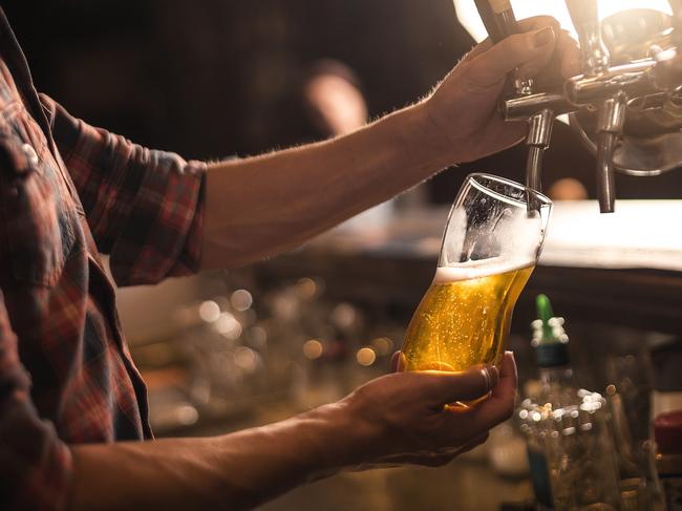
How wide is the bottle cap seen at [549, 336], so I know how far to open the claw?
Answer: 30 mm
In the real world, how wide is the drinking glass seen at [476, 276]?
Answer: 72 mm
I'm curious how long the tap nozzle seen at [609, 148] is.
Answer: 94 mm
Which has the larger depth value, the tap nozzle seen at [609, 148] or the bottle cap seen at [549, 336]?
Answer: the bottle cap
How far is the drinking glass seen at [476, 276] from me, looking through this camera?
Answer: 1044 mm
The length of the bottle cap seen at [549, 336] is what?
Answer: 68 mm
